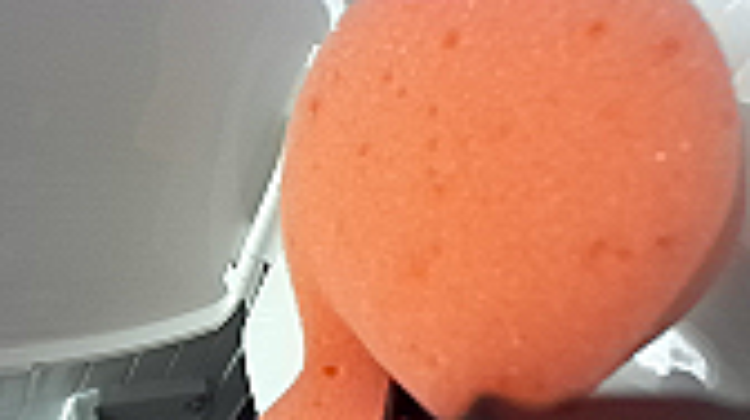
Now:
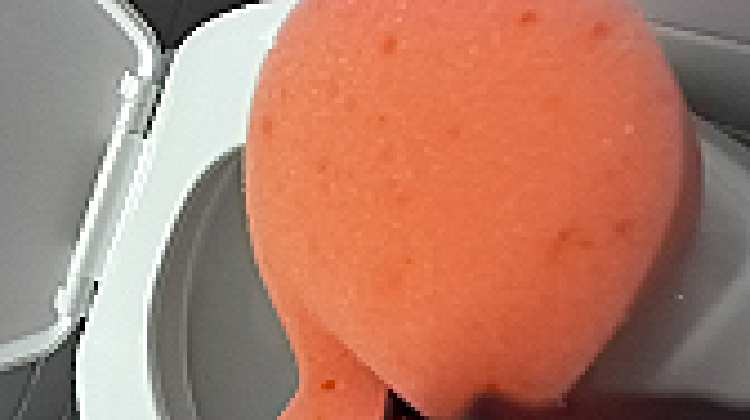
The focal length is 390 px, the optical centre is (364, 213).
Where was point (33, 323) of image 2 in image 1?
[204, 296]
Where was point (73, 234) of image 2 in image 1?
[249, 215]
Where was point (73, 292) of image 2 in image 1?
[244, 270]
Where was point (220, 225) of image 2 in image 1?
hidden
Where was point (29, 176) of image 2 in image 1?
[216, 154]
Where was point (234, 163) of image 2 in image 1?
hidden
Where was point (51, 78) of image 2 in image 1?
[248, 51]
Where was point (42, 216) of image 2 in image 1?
[223, 195]
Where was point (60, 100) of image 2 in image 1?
[252, 75]
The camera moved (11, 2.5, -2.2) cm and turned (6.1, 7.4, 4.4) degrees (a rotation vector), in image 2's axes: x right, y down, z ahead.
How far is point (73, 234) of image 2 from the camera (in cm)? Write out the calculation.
Match in image 1: (249, 215)
Lens distortion: small
Without the rotation = (249, 215) rotated by (-6.1, -7.4, -4.4) degrees = (193, 269)
Disparity in x = 193 - 73 = 120 px
Pixels from centre = 193 - 364 = -171 px
Depth = (focal length * move right - pixels from centre * move ahead) / disparity = (390 * 11 - (-171) * (-2.2)) / 120 = (4290 - 376.2) / 120 = 3913.8 / 120 = 32.6 cm
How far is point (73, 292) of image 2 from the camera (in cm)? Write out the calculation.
Match in image 1: (244, 270)
Lens distortion: small
Without the rotation = (244, 270) rotated by (-6.1, -7.4, -4.4) degrees = (189, 329)
Disparity in x = 189 - 73 = 116 px
Pixels from centre = 189 - 364 = -175 px
Depth = (focal length * move right - pixels from centre * move ahead) / disparity = (390 * 11 - (-175) * (-2.2)) / 116 = (4290 - 385) / 116 = 3905 / 116 = 33.7 cm
